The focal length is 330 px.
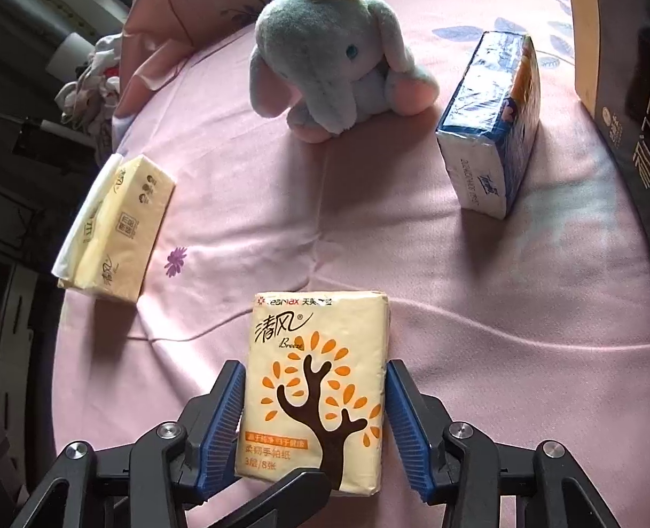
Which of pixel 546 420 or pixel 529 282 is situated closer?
pixel 546 420

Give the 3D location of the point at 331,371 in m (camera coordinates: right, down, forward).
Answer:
(0.002, 0.036, 0.107)

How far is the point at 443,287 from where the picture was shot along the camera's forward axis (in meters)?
0.132

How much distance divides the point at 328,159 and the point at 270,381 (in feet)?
0.445

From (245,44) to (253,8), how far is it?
0.490 feet

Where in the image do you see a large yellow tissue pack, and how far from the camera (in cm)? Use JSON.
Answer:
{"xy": [119, 232], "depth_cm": 22.5}

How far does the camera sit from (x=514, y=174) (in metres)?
0.112

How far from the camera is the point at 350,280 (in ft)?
0.511

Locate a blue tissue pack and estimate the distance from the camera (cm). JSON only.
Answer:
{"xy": [493, 125], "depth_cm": 9.2}

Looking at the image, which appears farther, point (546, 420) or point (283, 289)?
point (283, 289)

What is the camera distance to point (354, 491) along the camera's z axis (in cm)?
9.0

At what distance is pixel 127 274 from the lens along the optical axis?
232mm

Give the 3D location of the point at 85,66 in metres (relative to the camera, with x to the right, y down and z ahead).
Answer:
(-0.498, -0.432, 0.466)

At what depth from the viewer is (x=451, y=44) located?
0.609 feet

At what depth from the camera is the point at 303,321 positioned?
11.7cm

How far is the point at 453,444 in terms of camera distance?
7.1 centimetres

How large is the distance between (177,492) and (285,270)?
130 mm

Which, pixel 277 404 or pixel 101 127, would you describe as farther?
pixel 101 127

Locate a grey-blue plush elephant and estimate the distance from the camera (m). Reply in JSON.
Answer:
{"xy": [338, 56], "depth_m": 0.128}

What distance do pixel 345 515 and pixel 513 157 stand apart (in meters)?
0.159
